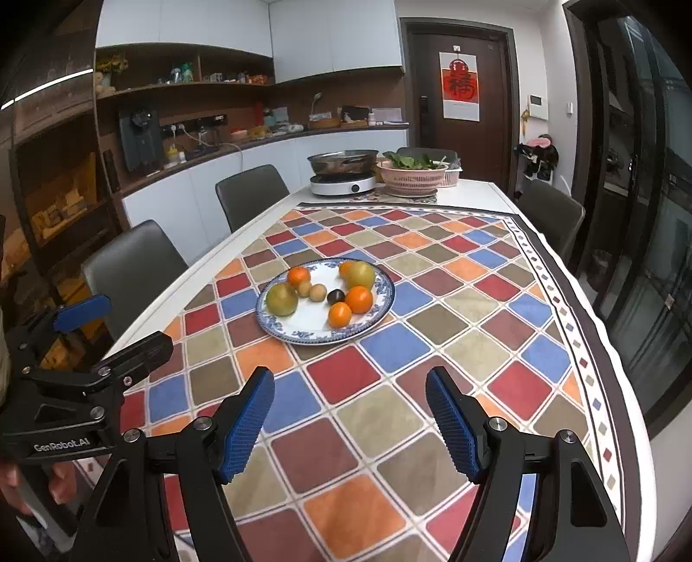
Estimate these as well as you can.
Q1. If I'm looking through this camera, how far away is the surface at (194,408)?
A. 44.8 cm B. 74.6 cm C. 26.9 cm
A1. C.

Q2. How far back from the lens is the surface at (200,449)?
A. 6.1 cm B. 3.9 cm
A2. A.

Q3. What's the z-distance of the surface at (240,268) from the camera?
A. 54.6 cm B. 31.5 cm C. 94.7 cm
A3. A.

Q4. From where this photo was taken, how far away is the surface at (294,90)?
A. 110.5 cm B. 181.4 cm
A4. B.

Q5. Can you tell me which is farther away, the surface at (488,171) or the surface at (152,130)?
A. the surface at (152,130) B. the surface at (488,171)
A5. B.

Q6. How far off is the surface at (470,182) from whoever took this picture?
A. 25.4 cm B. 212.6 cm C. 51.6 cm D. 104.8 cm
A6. D.

